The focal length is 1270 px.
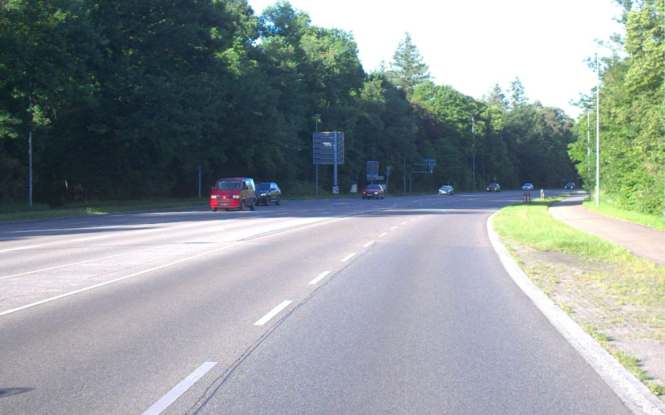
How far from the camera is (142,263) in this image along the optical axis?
24707mm

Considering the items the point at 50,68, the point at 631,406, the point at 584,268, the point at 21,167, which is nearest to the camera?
the point at 631,406

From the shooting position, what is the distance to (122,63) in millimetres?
75904

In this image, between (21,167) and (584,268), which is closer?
(584,268)

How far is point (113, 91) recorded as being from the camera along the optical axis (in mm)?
76372

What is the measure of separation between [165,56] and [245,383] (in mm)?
69931

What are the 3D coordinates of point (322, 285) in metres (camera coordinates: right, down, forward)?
(-0.16, 1.22, 20.18)

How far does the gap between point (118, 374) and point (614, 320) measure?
738 cm

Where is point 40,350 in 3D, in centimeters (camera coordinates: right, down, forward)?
(-277, 134, 1210)

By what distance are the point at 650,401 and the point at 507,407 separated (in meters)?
1.17

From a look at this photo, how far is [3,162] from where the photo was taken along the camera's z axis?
66.6 metres

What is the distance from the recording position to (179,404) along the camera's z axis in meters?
9.24

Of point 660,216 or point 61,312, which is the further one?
point 660,216

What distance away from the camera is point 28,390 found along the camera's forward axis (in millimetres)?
9759

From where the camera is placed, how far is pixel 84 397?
373 inches

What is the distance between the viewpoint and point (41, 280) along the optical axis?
20.6 m

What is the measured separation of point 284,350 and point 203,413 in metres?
3.49

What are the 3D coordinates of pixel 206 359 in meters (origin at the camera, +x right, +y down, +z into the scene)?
(-1.14, 1.36, 11.51)

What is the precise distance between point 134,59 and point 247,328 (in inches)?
2598

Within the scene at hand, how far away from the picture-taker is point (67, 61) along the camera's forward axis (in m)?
64.1

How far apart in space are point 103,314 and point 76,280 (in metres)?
5.47

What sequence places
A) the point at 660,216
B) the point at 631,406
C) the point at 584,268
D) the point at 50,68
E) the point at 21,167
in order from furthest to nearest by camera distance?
the point at 21,167
the point at 50,68
the point at 660,216
the point at 584,268
the point at 631,406

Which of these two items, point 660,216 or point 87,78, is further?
point 87,78
